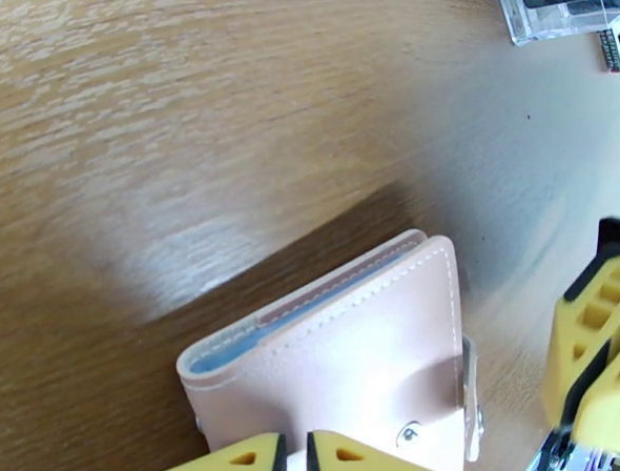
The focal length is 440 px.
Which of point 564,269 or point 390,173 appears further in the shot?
point 564,269

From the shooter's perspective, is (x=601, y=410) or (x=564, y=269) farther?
(x=564, y=269)

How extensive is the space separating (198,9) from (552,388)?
0.131 meters

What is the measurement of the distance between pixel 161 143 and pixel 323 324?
48 millimetres

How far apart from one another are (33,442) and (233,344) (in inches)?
1.85

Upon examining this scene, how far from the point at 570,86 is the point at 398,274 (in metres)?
0.203

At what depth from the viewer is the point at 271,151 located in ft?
0.300

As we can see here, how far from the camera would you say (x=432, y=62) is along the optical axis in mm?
123

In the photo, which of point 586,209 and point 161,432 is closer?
point 161,432

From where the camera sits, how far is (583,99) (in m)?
0.242

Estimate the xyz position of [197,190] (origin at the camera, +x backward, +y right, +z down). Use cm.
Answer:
(-8.2, -2.1, -0.8)

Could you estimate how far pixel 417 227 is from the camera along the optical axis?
0.128m

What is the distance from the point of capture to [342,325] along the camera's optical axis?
9.4cm

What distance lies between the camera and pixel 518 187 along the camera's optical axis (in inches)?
6.82

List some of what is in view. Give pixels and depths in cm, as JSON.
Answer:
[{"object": "holder", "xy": [342, 354], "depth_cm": 9.5}]

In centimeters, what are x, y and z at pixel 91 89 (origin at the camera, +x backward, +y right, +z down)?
(-6.6, -3.7, -2.4)

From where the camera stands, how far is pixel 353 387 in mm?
98

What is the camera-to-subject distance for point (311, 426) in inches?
3.65
